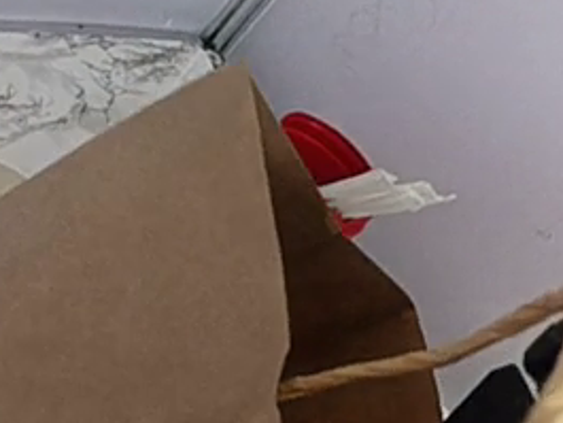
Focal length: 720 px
Q: Which is nearer to the camera, would you say: the spot at x=445, y=66 or the spot at x=247, y=37?
A: the spot at x=247, y=37
B: the spot at x=445, y=66
A: B
Q: Is it the case that the spot at x=336, y=77 lies farther from the camera than the spot at x=96, y=69?
A: No
B: Yes
A: B
Q: Looking at this photo, what's the depth of the spot at x=402, y=69?
A: 1.199 m
B: 0.342 m
C: 0.789 m
D: 0.520 m
A: C
Q: Checking: how far is the spot at x=519, y=209 from my camera right now?
A: 0.086 m
B: 0.719 m
C: 0.354 m
D: 0.174 m
A: B
